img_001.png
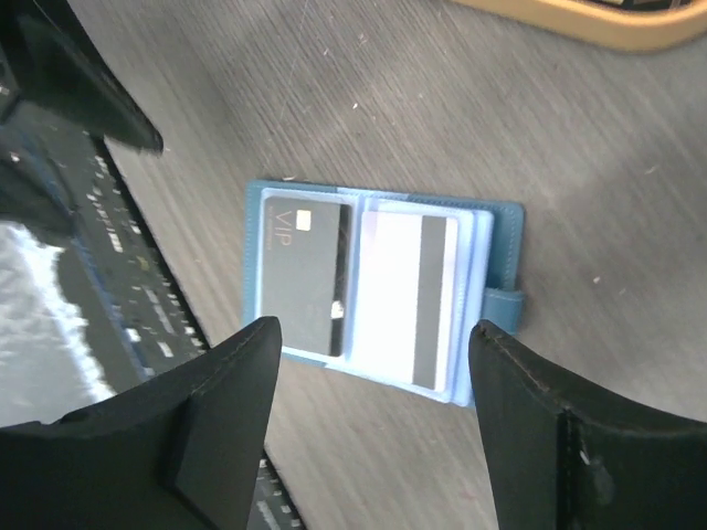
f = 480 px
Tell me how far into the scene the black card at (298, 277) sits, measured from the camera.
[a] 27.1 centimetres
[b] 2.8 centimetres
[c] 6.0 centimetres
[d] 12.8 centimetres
[a]

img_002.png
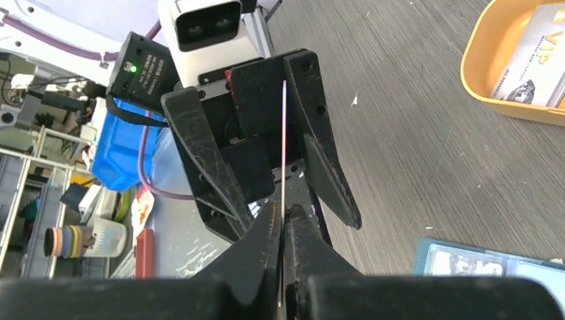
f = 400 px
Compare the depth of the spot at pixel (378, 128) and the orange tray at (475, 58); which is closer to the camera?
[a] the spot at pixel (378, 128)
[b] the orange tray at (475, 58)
[b]

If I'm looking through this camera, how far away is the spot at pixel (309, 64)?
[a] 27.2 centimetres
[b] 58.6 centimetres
[a]

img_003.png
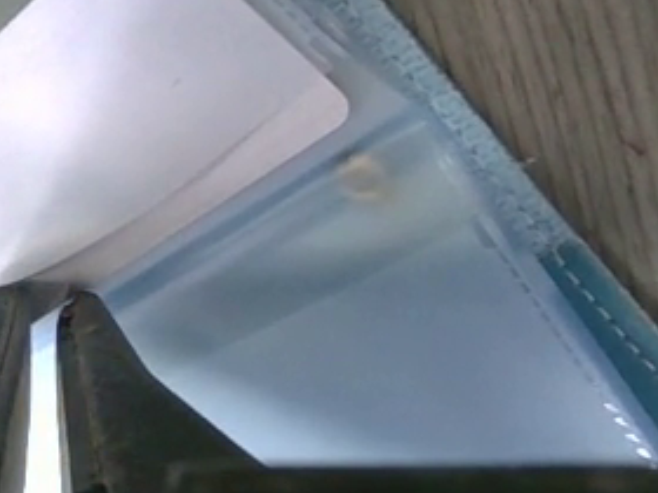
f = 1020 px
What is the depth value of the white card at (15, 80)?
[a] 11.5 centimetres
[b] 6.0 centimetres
[a]

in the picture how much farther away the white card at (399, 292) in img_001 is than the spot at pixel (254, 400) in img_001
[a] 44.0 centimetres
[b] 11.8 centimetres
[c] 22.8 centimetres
[b]

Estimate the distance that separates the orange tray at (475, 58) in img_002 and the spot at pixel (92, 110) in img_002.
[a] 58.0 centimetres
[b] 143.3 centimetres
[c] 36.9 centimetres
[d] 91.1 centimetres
[b]

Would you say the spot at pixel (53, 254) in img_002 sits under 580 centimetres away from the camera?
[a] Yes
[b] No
[a]

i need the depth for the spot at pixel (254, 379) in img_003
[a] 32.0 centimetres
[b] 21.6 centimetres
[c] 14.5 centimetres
[c]

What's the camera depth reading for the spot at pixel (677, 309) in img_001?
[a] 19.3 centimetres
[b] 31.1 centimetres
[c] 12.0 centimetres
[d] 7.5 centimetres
[a]

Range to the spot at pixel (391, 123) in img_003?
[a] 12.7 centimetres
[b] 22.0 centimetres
[a]

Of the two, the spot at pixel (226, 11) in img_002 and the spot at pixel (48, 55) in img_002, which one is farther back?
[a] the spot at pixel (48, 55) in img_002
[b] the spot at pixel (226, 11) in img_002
[a]

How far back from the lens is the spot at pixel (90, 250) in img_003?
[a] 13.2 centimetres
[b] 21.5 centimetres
[a]

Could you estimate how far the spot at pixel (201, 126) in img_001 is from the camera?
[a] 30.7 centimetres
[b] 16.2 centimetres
[a]

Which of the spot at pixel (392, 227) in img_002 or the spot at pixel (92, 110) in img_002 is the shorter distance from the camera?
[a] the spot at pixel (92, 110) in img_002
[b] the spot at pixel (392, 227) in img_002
[b]

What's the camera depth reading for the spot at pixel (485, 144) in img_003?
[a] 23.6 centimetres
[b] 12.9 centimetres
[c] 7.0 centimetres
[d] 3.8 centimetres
[b]

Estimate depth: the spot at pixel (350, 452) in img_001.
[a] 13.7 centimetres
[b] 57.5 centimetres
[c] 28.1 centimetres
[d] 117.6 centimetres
[c]

